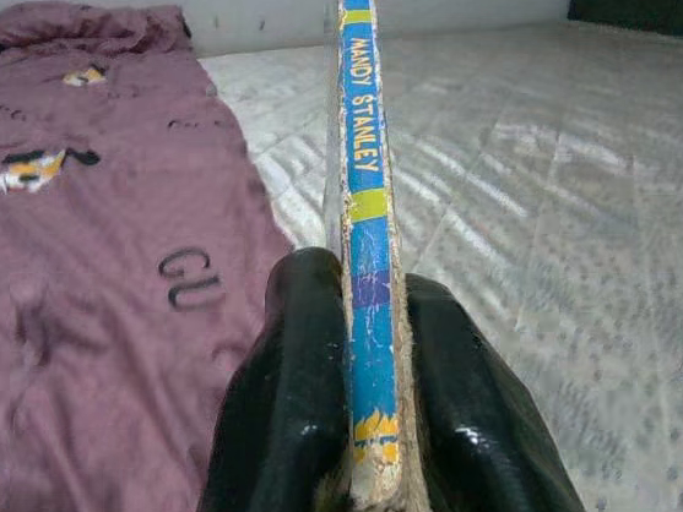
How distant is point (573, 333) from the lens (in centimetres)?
39.2

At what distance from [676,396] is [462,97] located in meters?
0.716

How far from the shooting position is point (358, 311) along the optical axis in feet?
0.231

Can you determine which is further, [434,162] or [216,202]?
[434,162]

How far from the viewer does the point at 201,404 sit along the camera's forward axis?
258 mm

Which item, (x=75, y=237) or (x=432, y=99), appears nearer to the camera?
(x=75, y=237)

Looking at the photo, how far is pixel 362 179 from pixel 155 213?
1.507 feet

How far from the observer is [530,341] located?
15.18 inches

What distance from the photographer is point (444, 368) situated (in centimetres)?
6.5

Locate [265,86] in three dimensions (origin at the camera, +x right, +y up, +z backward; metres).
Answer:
(-0.159, 0.353, -1.030)

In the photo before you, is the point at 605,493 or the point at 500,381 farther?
the point at 605,493

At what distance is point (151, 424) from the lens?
246 millimetres

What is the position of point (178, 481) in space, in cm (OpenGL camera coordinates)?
(-7.5, -10.4, -22.6)

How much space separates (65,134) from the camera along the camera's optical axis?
723 mm

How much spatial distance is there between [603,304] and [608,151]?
371 mm

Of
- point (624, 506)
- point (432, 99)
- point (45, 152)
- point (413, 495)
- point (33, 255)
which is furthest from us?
point (432, 99)

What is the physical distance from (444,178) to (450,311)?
0.584 metres

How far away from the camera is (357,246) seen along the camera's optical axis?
7.8 cm

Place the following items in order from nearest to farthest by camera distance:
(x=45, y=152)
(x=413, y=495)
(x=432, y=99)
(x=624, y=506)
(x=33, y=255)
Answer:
(x=413, y=495), (x=624, y=506), (x=33, y=255), (x=45, y=152), (x=432, y=99)

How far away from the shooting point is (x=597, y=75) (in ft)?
3.552

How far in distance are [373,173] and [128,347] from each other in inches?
9.26

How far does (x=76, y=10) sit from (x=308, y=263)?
4.328 ft

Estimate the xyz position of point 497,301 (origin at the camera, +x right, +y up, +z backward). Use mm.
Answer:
(131, -39, -425)
